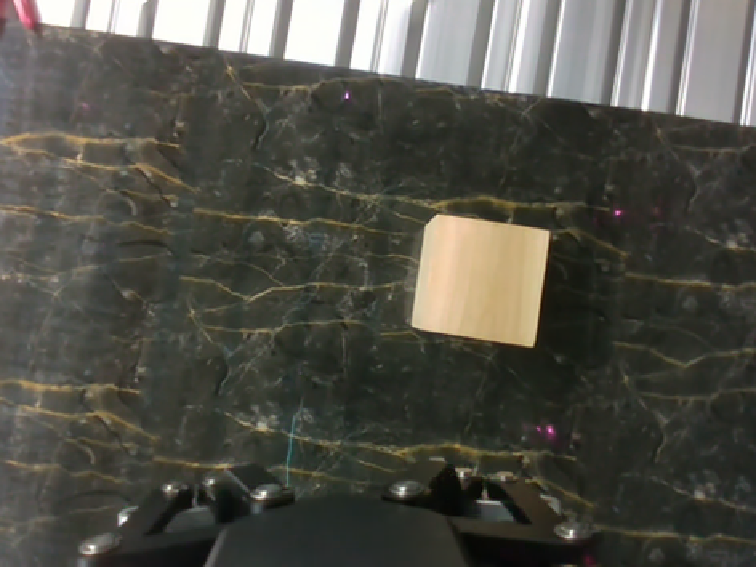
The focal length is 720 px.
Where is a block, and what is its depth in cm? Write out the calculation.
Position in the image: (479, 279)
Edge pixels: (471, 339), (489, 221)
Apparent size = √((489 - 471)² + (339 - 221)²) = 119 px
Actual size ≈ 6.1 cm
Depth = focal length × actual size / apparent size = 720 × 6.1 / 119 = 36.9 cm
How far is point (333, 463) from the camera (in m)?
0.423
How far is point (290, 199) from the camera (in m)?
0.430
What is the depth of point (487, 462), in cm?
42.4
